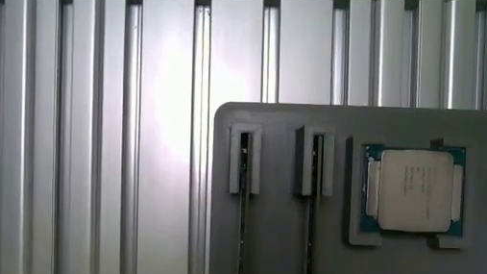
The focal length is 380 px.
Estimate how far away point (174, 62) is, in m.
0.218
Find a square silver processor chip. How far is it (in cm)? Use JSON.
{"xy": [416, 184], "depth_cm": 19.4}
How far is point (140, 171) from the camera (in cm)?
21.9
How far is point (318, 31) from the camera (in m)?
0.216
